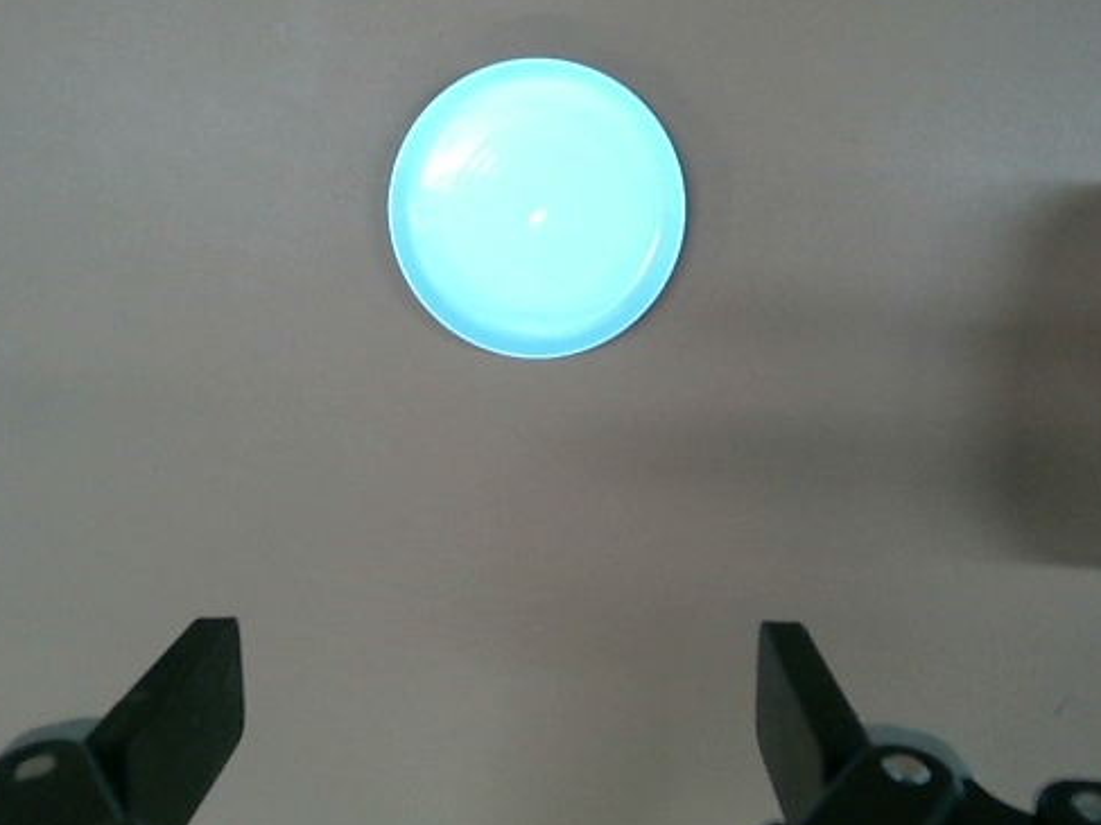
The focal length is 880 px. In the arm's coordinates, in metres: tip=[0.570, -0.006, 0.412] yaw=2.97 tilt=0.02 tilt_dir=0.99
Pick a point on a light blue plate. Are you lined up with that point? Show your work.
Light blue plate: at (534, 204)
Going straight down, the gripper lands at: (544, 366)
Gap right in the picture ≈ -0.004 m
Gap up in the picture ≈ 0.106 m
Picture right, in the arm's axes = (cos(yaw), sin(yaw)) = (cos(2.97), sin(2.97)) = (-0.985, 0.171)
Picture up, in the arm's axes = (-sin(yaw), cos(yaw)) = (-0.171, -0.985)
Move = gap right × picture right + gap up × picture up = -0.004 × (-0.985, 0.171) + 0.106 × (-0.171, -0.985) = (-0.014, -0.105) m
Target = tip + move = (0.570, -0.006) + (-0.014, -0.105) = (0.556, -0.111) m
Distance to move = √((-0.014)² + (-0.105)²) = 0.106 m
Lined up (within 0.02 m)? 0.106 ≥ 0.02, so no
